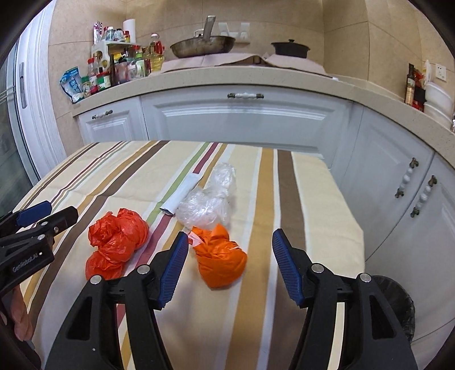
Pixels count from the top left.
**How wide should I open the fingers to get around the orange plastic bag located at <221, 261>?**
That'd be about 0.037 m.

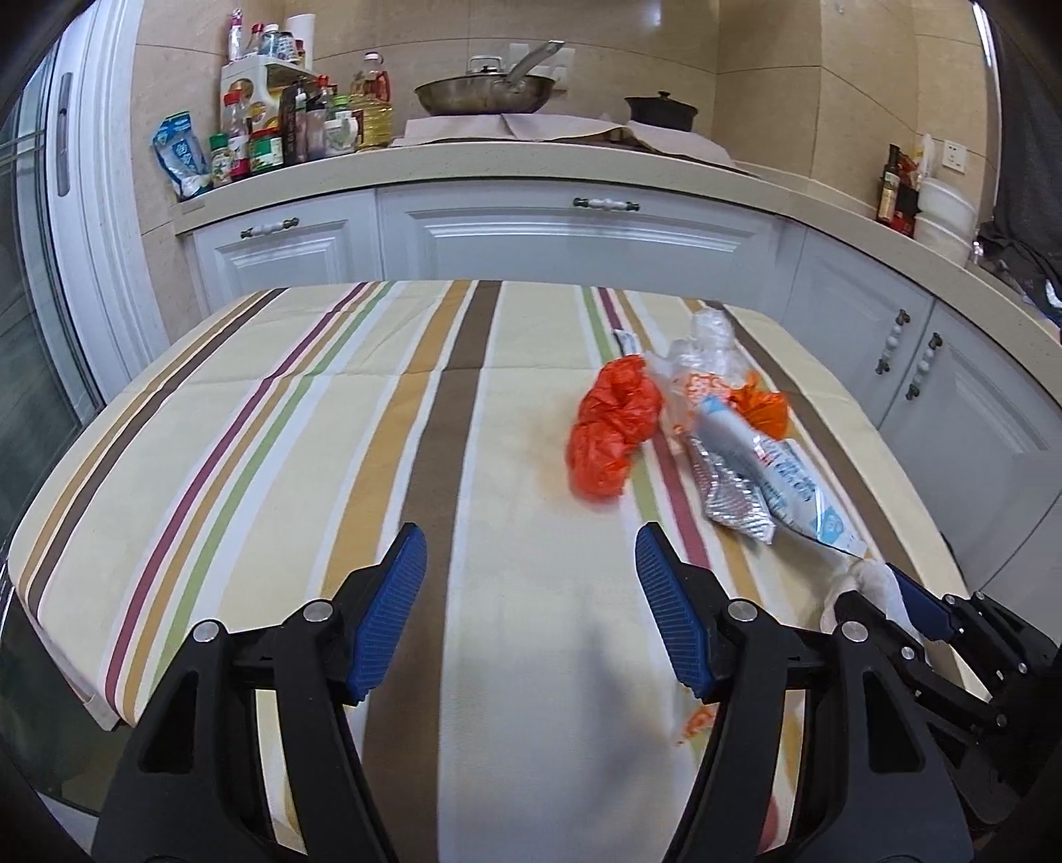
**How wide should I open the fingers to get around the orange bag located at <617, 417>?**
That'd be about 0.041 m.

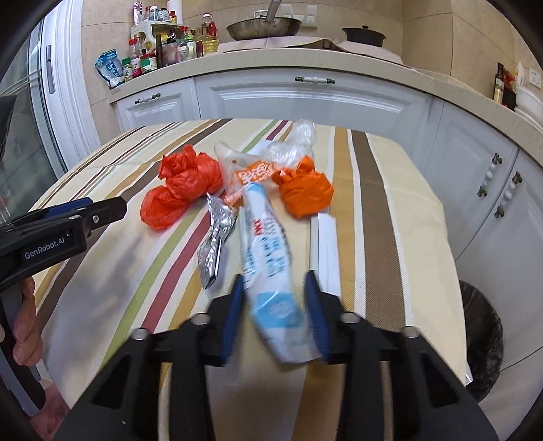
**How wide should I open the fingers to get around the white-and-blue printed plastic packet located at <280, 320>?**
That'd be about 0.026 m.

